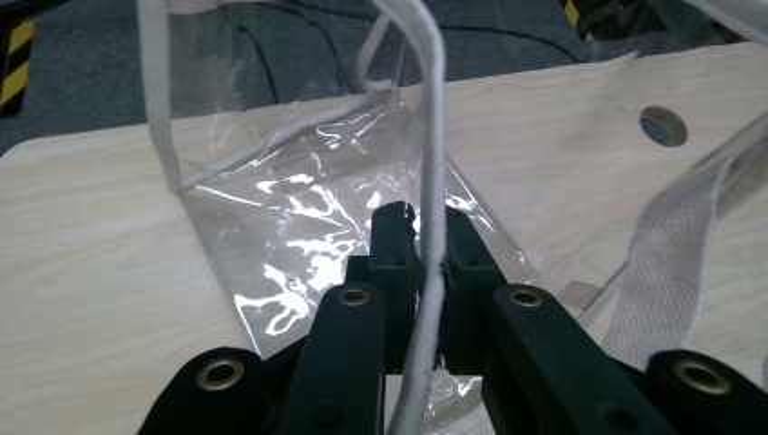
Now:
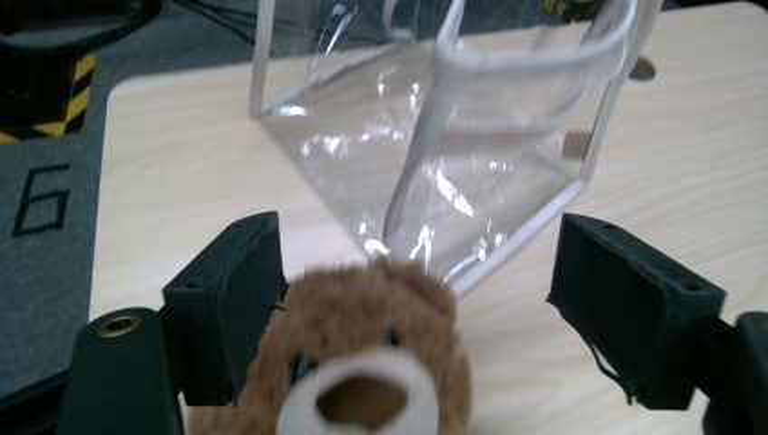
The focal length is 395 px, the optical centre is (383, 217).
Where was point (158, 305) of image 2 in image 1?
out of view
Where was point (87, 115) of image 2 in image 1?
[27, 95]
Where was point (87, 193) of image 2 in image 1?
hidden
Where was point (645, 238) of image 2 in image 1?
hidden
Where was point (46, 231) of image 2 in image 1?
out of view
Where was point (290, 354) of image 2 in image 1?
out of view
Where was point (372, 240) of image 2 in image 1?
hidden
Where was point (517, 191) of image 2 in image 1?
hidden
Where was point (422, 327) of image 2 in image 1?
out of view
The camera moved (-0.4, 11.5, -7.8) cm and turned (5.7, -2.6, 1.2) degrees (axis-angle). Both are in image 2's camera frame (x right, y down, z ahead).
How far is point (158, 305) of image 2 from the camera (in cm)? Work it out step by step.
Same point in image 1: out of view, so can't triangulate
Depth by eye ≈ 27.6 cm
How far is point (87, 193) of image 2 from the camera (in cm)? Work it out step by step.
Same point in image 1: hidden, so can't triangulate
Depth by eye ≈ 103.3 cm
